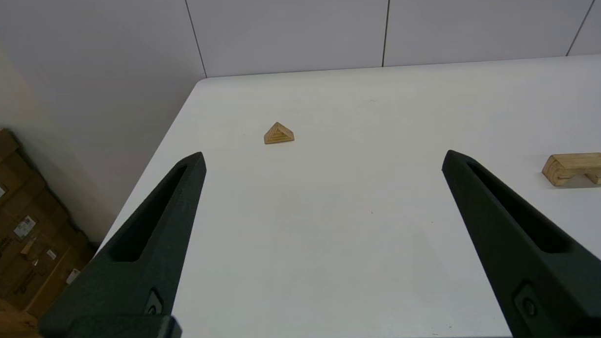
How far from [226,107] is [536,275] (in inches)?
23.28

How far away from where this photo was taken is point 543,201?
1.231 ft

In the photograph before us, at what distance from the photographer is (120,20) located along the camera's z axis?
0.65 meters

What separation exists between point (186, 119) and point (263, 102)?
0.15 metres

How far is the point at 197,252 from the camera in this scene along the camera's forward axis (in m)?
0.35

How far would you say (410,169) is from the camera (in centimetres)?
43.5

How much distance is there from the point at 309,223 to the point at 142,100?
0.60 metres

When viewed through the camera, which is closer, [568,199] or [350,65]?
[568,199]

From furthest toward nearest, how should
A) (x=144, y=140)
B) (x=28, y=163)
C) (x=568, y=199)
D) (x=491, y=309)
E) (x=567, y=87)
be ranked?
(x=28, y=163)
(x=144, y=140)
(x=567, y=87)
(x=568, y=199)
(x=491, y=309)

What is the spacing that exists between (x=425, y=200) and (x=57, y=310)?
15.24 inches

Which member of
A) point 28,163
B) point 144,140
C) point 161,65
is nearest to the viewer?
point 161,65

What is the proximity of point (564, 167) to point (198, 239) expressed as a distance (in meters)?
0.44

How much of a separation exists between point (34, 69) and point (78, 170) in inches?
13.37

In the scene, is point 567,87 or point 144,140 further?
point 144,140

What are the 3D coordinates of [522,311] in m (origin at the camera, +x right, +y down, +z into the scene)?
(0.056, 0.036, 0.078)

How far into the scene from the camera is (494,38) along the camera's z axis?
666 millimetres

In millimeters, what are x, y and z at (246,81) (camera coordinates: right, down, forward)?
(-118, -191, 697)

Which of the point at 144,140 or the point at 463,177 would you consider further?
the point at 144,140

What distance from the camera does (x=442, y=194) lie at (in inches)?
15.60

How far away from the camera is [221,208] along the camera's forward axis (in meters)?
0.41

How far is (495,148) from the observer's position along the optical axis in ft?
1.51

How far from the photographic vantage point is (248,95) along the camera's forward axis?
642 millimetres

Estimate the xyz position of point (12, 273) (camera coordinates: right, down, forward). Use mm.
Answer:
(-822, 297, 903)
